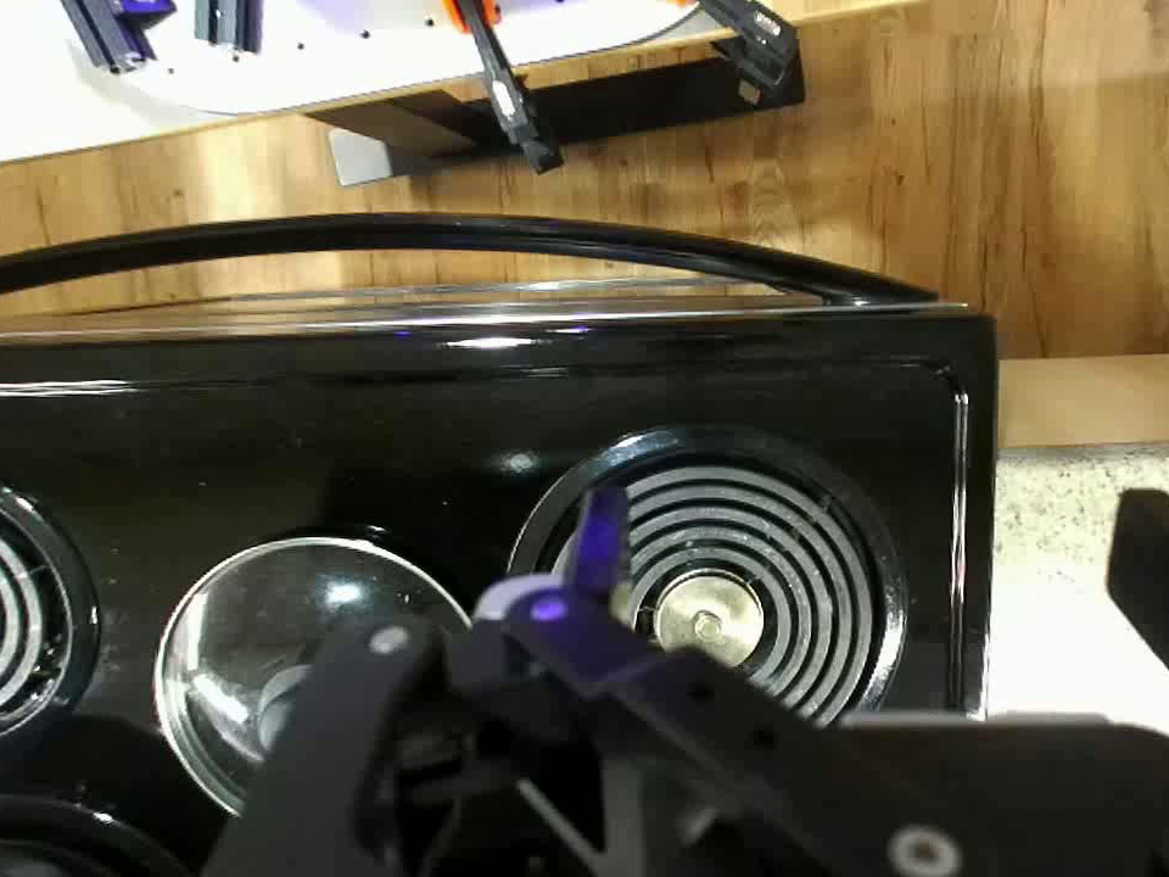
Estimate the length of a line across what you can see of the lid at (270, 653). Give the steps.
Real size: about 17.8 cm
Edge pixels: (166, 737), (394, 554)
Size in the image = sqrt((394 - 166)^2 + (737 - 554)^2) = 292 px
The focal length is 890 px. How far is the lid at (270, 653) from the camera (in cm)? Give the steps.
Depth = focal length * real size / size in the image = 890 * 17.8 / 292 = 54.3 cm
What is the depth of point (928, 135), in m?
1.329
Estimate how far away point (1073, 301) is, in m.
1.387
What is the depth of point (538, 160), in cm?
64.7
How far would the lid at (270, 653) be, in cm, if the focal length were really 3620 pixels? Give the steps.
Depth = focal length * real size / size in the image = 3620 * 17.8 / 292 = 220.7 cm
